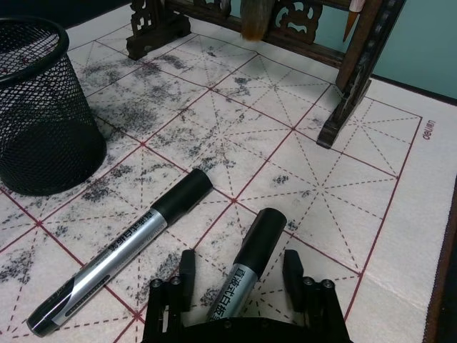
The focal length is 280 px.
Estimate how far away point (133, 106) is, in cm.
28.7
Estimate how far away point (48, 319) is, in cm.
15.0
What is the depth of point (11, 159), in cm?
18.4
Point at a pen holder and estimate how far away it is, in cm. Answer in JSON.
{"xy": [39, 122], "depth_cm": 17.6}
